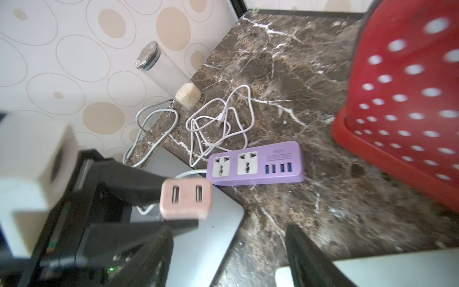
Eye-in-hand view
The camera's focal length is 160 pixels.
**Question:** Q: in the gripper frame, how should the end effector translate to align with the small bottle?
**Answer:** left: 16.2 cm, up: 7.7 cm

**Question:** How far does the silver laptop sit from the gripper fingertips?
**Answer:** about 19.7 cm

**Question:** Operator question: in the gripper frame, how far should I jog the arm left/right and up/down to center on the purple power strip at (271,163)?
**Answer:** right: 6.1 cm, down: 4.3 cm

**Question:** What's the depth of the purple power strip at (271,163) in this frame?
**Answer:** about 23.4 cm

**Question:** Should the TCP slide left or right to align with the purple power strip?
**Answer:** right

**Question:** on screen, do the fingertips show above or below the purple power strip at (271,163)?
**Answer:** below

